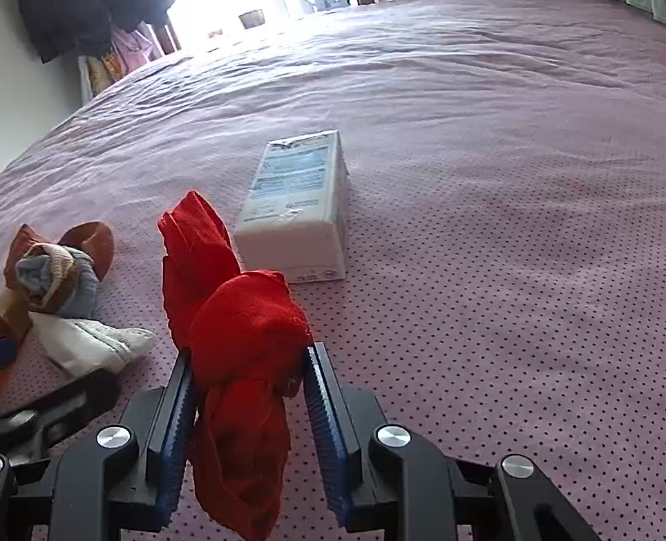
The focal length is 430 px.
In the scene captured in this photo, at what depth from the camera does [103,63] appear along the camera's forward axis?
181.1 centimetres

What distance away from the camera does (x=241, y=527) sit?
97 millimetres

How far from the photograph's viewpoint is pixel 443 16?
801mm

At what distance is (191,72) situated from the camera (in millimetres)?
838

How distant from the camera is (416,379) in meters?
0.174

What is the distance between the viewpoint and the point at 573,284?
196 millimetres

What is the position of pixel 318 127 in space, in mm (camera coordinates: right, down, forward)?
(-11, -139, 398)

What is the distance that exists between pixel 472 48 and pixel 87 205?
0.569 meters

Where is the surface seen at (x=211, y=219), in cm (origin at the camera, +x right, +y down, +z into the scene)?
(-4.2, -1.8, 14.3)

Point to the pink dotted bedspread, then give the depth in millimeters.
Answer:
[561,340], 172 millimeters

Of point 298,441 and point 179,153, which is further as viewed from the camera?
point 179,153

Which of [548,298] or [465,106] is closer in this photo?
[548,298]

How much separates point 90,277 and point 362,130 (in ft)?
0.872

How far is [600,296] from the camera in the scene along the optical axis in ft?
0.606

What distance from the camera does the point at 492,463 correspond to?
0.139 metres

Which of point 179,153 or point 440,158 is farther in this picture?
point 179,153

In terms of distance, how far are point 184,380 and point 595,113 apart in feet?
1.365

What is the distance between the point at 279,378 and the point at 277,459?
22 mm
